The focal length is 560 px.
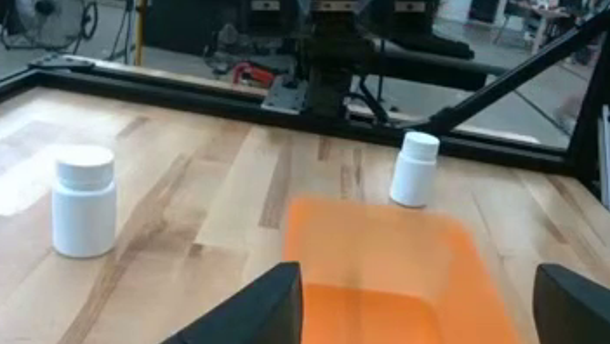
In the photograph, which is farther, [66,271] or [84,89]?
[84,89]

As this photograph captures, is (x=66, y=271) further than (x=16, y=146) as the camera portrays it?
No

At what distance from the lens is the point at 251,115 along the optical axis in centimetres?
73.5

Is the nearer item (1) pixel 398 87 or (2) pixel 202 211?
(2) pixel 202 211

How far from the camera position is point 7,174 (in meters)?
0.51

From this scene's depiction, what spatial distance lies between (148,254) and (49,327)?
96 millimetres

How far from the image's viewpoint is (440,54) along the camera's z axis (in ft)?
3.42

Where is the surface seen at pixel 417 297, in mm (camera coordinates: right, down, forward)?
(85, 94, 412)

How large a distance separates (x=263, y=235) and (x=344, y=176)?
6.55 inches

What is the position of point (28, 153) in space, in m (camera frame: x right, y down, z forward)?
(-0.253, -0.016, 0.552)

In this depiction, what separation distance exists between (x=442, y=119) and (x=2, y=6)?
3792mm

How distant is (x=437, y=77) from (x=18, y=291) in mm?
799

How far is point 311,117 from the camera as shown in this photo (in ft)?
2.43

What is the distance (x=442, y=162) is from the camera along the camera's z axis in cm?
70.8

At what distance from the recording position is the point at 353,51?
2.210ft

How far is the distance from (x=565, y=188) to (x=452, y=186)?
16.7 centimetres

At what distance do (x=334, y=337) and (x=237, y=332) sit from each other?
1.015ft

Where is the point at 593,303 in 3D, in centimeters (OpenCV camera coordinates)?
(4.4, 2.0, 8.0)

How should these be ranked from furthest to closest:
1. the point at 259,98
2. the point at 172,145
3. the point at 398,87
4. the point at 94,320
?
the point at 398,87 → the point at 259,98 → the point at 172,145 → the point at 94,320

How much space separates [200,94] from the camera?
76.6cm

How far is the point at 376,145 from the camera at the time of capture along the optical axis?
723 mm

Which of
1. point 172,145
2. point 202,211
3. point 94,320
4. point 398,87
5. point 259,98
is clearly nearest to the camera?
point 94,320

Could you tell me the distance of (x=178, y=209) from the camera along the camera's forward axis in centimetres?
50.2
